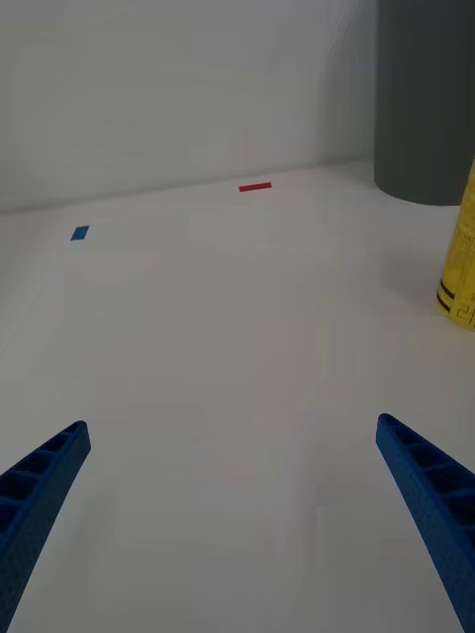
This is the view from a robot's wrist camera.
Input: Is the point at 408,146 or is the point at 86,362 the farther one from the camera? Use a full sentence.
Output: Checking the point at 408,146 against the point at 86,362, the farther from the camera turns out to be the point at 408,146.
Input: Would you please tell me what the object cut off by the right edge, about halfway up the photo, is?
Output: It is a yellow cylindrical object with dark markings, only partly in view.
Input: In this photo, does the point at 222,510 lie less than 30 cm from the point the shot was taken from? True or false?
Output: True
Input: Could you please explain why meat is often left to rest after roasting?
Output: Resting lets the juices settle back through the meat, so less is lost when it is carved.
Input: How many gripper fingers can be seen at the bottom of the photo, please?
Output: Two gripper fingers.
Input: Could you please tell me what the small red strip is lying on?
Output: The small red strip is lying on a white surface.
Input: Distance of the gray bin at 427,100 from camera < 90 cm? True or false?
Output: True
